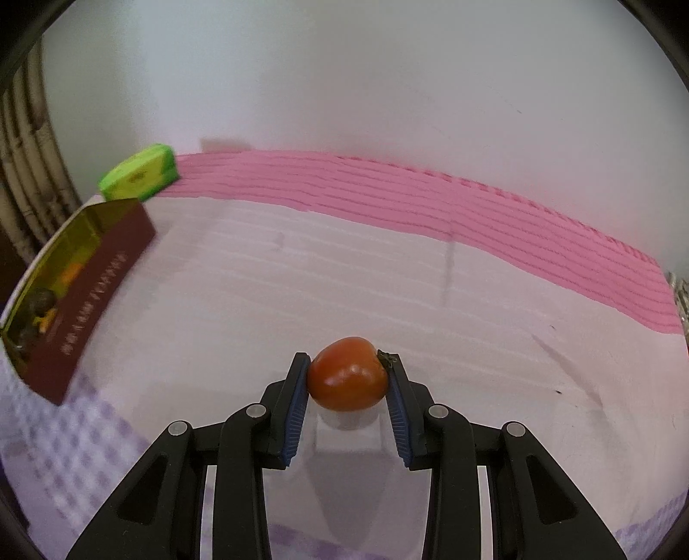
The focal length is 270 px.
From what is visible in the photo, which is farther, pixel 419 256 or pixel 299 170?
pixel 299 170

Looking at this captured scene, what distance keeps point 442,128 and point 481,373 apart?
0.29 meters

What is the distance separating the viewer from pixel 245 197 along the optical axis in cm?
28.4

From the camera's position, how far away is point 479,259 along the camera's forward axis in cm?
21.8

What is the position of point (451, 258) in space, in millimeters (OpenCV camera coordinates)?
(92, -29, 217)

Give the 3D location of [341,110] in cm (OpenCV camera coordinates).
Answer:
(-0.5, -24.6, 30.0)

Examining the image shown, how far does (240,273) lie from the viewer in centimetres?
20.8

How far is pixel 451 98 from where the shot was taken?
243 mm

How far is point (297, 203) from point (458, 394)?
0.23 m

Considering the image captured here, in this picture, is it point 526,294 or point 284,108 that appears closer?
point 526,294

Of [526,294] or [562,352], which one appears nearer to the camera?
[562,352]

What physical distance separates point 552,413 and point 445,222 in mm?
201

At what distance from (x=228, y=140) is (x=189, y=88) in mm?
138

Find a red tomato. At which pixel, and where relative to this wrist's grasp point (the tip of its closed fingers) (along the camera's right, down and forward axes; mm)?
[348, 374], offset (0, -4, -27)

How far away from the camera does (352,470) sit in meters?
0.12

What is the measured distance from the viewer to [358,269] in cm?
21.1

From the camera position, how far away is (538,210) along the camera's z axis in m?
0.27

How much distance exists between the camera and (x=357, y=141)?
33.1 cm
